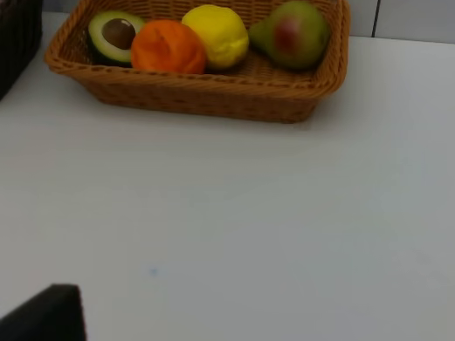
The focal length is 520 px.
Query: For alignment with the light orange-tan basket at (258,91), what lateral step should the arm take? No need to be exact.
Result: 20 millimeters left
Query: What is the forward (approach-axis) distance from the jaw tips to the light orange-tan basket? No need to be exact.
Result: Approximately 366 millimeters
